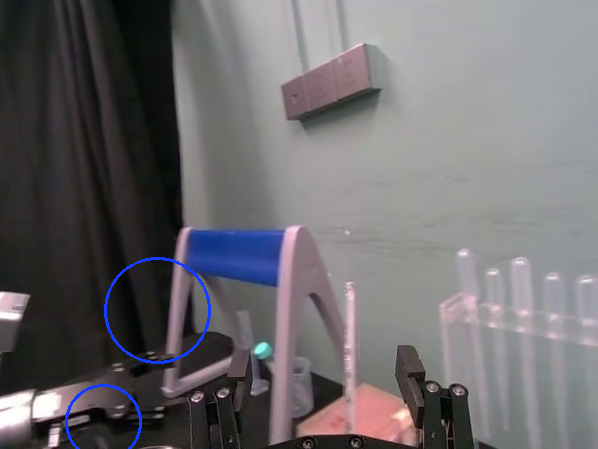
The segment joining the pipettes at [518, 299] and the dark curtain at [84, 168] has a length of 1.09 meters.
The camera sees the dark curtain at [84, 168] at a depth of 1.02 meters.
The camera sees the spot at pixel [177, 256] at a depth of 0.63 meters.
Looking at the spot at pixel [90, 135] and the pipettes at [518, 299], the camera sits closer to the pipettes at [518, 299].
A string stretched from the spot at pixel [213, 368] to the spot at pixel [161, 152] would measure 0.82 meters.
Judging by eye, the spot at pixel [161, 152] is 1.22 meters from the camera.
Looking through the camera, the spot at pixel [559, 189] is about 0.54 meters away.
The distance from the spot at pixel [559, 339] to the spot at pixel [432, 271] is 0.44 meters.
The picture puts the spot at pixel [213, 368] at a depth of 0.67 meters.
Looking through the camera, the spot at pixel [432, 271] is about 0.73 meters away.
